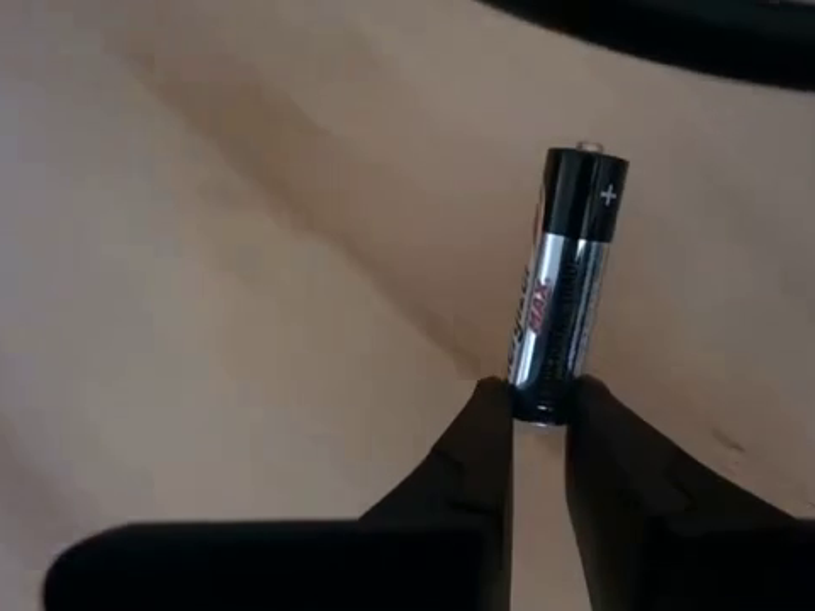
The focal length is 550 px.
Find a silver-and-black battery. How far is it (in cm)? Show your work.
Position in the image: (584, 172)
Endpoints: (537, 423), (590, 145)
Span in pixels = sqrt((590 - 537)^2 + (423 - 145)^2) = 283 px
Real span ≈ 4.9 cm
Distance = focal length * real span / span in pixels = 550 * 4.9 / 283 = 9.5 cm
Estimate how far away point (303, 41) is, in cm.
13.0
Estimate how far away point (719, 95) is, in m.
0.116
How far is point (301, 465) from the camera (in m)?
0.144
